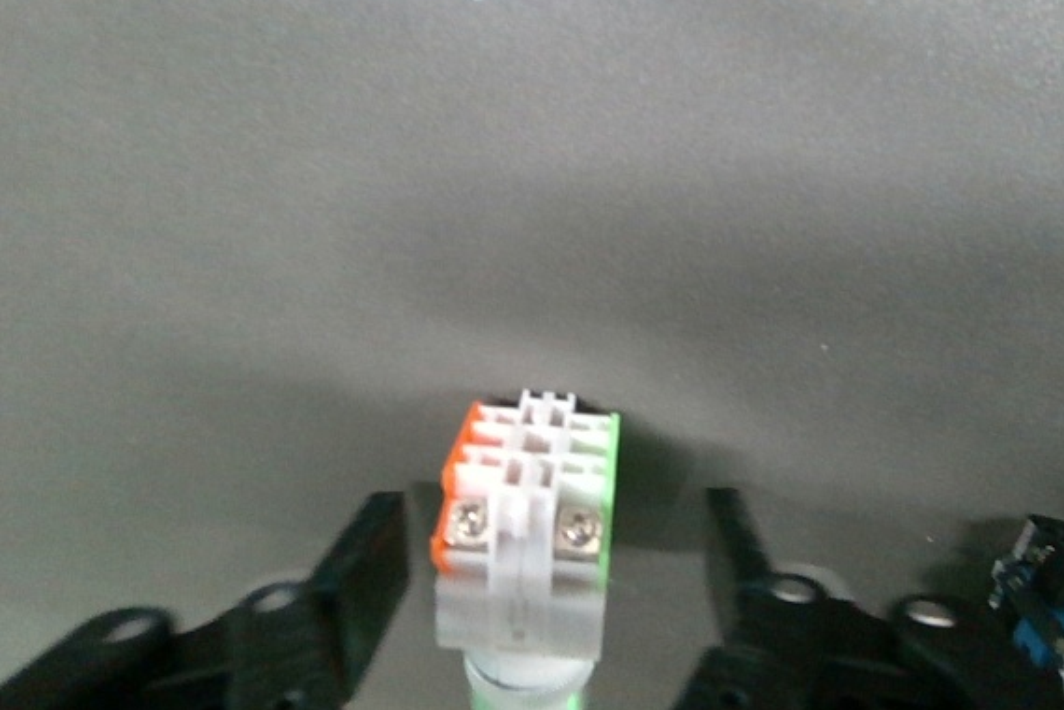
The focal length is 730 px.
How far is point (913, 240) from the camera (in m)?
0.134
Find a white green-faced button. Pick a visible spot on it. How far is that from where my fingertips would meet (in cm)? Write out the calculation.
Where the fingertips would meet: pixel (557, 554), depth: about 16.4 cm
White green-faced button: pixel (527, 516), depth: about 11.8 cm
Forward = object depth - fingertip depth = 11.8 - 16.4 = -4.6 cm
Right of the fingertips: about -0.2 cm
Down from the fingertips: about -2.4 cm
Straight-line distance = sqrt(forward^2 + right^2 + down^2) = sqrt((-4.6)^2 + (-0.2)^2 + (-2.4)^2) = 5.2 cm
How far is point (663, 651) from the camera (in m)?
0.172
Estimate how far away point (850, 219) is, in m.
0.133
